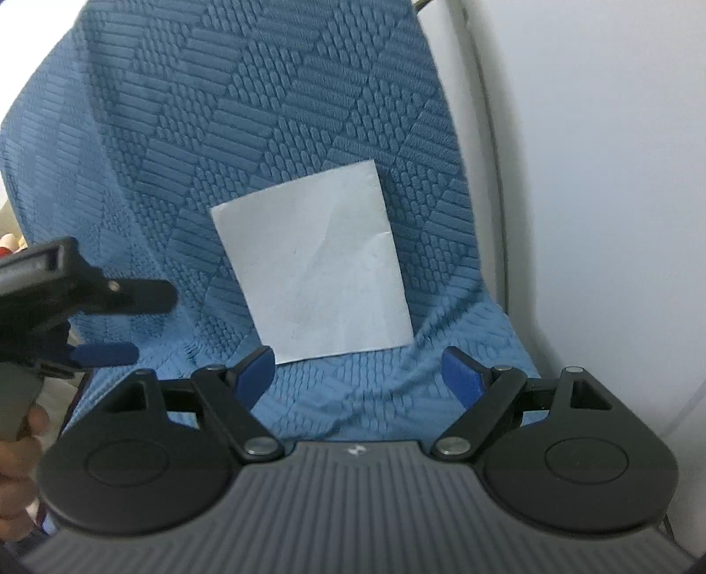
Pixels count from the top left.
point column 441, row 481 depth value (cm) ... 4.6
depth reading for point column 516, row 405 (cm) ... 7.7
point column 401, row 205 range from camera (cm) ... 30.5
distant one of point column 219, row 185, point column 441, row 314 ... point column 441, row 314
point column 257, row 161 depth (from camera) (cm) ... 27.0
point column 148, row 231 z-depth (cm) ... 27.8
distance between point column 441, row 314 and point column 401, row 205 (cm) ... 11.4
